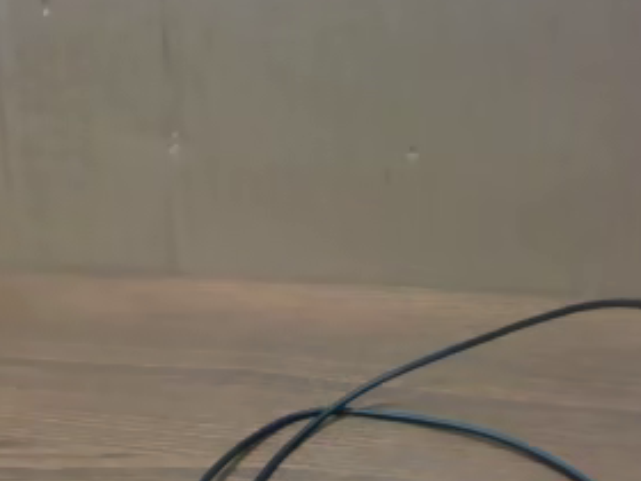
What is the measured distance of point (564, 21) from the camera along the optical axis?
0.56 m

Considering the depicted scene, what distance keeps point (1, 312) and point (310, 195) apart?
10.49 inches

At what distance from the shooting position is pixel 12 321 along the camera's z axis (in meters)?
0.55

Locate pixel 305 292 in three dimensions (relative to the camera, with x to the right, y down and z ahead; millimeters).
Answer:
(-14, 43, 617)

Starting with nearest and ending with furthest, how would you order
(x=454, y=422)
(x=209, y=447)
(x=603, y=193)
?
(x=209, y=447) < (x=454, y=422) < (x=603, y=193)

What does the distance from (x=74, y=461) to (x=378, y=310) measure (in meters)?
0.27

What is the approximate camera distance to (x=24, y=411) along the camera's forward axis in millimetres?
438

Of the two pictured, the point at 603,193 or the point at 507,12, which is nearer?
the point at 507,12

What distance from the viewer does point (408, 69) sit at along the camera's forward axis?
581mm

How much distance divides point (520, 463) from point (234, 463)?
156 millimetres

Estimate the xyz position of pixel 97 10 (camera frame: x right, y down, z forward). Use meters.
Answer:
(-0.175, -0.180, 0.580)

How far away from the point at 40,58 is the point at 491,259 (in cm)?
40.0

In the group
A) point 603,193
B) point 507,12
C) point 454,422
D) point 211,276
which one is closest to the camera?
point 454,422

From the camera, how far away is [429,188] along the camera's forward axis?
608 mm

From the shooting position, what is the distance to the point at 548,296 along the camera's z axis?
0.62 metres

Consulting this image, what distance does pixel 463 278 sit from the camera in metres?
0.63

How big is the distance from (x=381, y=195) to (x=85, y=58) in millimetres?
261

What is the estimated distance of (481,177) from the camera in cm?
60.2

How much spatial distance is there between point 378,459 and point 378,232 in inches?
9.74

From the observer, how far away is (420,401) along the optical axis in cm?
46.5

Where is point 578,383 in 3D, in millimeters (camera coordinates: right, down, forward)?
(164, 93, 493)

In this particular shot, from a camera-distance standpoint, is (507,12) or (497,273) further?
(497,273)

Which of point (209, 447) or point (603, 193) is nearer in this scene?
point (209, 447)
